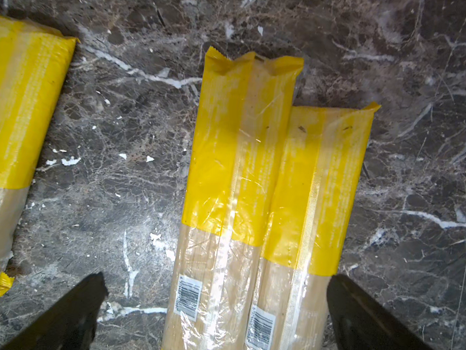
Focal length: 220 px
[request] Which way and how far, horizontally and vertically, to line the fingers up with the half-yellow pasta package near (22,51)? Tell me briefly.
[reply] 176 mm left and 75 mm up.
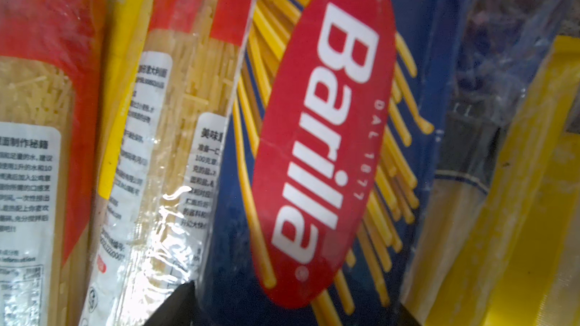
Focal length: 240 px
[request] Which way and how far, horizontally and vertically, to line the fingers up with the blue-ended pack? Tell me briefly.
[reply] 15 mm right and 65 mm up.
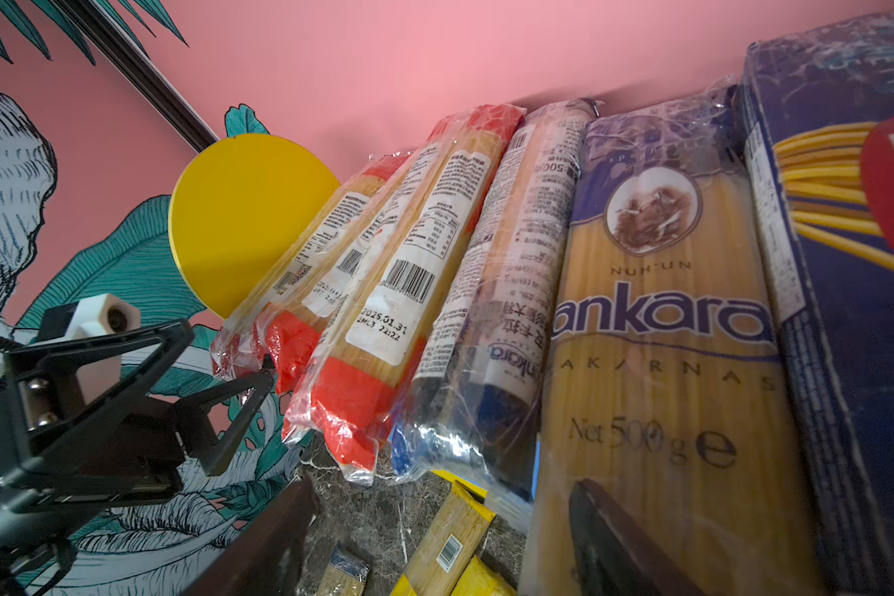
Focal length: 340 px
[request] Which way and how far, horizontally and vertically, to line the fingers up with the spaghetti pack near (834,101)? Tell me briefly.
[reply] 148 mm right and 94 mm up.
